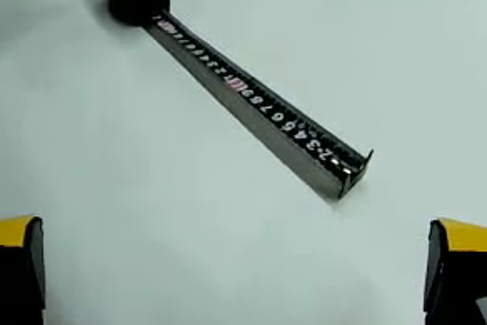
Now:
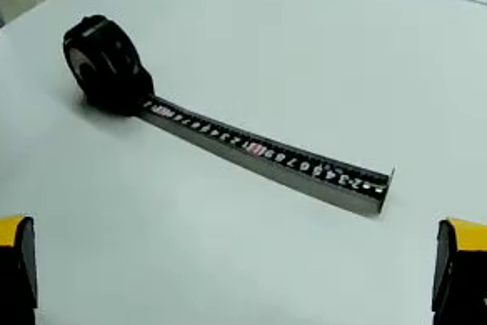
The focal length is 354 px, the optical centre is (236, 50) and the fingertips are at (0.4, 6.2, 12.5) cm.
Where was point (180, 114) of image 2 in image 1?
[182, 33]
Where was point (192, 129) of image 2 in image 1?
[186, 49]
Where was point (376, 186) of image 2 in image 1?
[346, 165]
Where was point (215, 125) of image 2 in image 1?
[209, 51]
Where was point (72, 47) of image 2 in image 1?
out of view
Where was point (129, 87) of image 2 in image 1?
out of view
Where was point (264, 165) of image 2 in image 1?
[238, 104]
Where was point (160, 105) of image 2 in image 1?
[167, 21]
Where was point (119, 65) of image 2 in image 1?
out of view
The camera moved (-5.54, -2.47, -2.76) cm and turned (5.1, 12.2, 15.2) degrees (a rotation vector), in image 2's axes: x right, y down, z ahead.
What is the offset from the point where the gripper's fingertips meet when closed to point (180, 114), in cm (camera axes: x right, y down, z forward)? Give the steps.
Same point in image 1: (182, 33)
Lens distortion: small
Without the rotation = (182, 33) rotated by (-5.1, -12.2, -15.2) degrees = (103, 90)
Parallax in x = 103 − 180 = -77 px
Pixels from centre = 103 − 236 = -133 px
Depth = (focal length × move right − pixels from centre × move ahead) ÷ parallax = (354 × (-5.54) − (-133) × (-2.76)) ÷ (-77) = (-1961.16 − 367.08) ÷ (-77) = -2328.24 ÷ (-77) = 30.2 cm
Right of the camera = (x − centre x) × depth ÷ focal length = (180 − 236) × 30.2 ÷ 354 = -4.8 cm
Down from the camera = (y − centre y) × depth ÷ focal length = (114 − 50) × 30.2 ÷ 354 = 5.5 cm
From the fingertips = (right, down, depth) − fingertips = (-4.8, 5.5, 30.2) − (0.4, 6.2, 12.5) = (-5.2, -0.7, 17.7) cm
Between the fingers? no
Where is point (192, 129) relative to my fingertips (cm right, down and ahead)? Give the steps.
Same point in image 1: (186, 49)
Lens distortion: small
Without the rotation = (186, 49) rotated by (-5.1, -12.2, -15.2) degrees = (112, 106)
Parallax in x = 112 − 192 = -80 px
Pixels from centre = 112 − 236 = -124 px
Depth = (focal length × move right − pixels from centre × move ahead) ÷ parallax = (354 × (-5.54) − (-124) × (-2.76)) ÷ (-80) = (-1961.16 − 342.24) ÷ (-80) = -2303.4 ÷ (-80) = 28.8 cm
Right of the camera = (x − centre x) × depth ÷ focal length = (192 − 236) × 28.8 ÷ 354 = -3.6 cm
Down from the camera = (y − centre y) × depth ÷ focal length = (129 − 50) × 28.8 ÷ 354 = 6.4 cm
From the fingertips = (right, down, depth) − fingertips = (-3.6, 6.4, 28.8) − (0.4, 6.2, 12.5) = (-4.0, 0.2, 16.3) cm
Between the fingers? no
